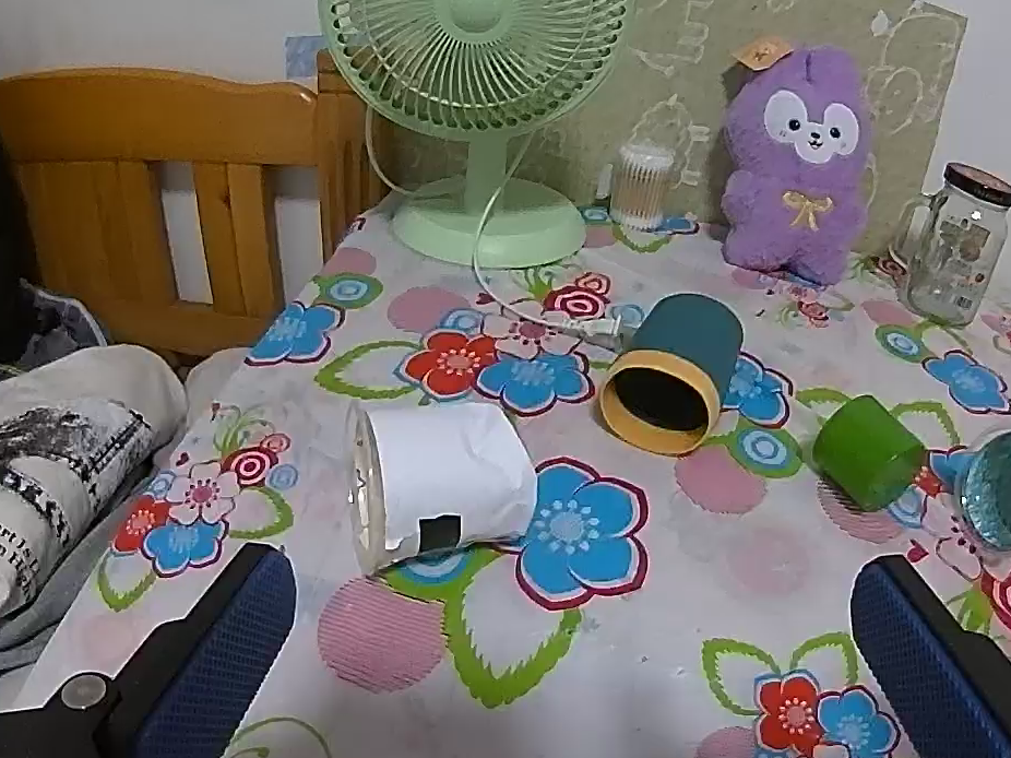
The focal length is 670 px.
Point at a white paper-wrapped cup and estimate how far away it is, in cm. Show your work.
Pixel: (438, 486)
Endpoints: (442, 405), (444, 553)
Size in pixels = sqrt((444 - 442)**2 + (553 - 405)**2) = 148 px
True size ~ 6.3 cm
Distance from the camera = focal length * true size / size in pixels = 670 * 6.3 / 148 = 28.5 cm
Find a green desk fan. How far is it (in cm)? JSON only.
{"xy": [482, 33], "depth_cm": 39.6}
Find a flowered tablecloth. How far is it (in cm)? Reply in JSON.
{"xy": [618, 688], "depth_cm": 25.2}
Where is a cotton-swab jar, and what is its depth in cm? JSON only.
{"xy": [642, 186], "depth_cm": 62.2}
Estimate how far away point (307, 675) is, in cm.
23.6
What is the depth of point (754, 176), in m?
0.571
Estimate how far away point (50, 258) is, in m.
0.716
